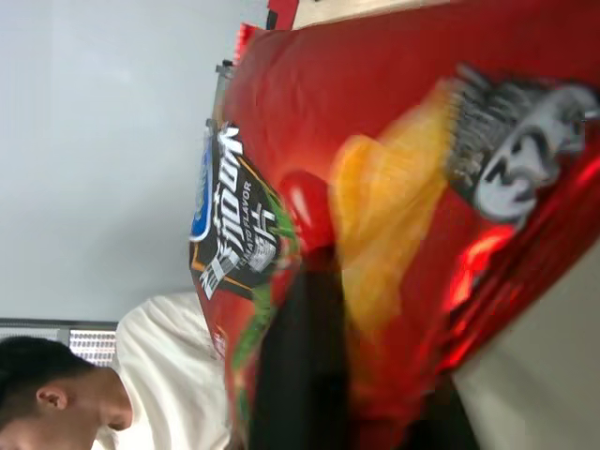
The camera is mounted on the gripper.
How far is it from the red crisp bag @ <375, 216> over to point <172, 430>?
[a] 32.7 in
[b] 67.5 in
a
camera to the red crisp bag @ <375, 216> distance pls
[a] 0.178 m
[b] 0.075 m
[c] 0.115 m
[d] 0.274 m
b
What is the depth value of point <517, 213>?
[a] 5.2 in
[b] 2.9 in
b
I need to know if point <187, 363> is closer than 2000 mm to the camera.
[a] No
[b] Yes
b
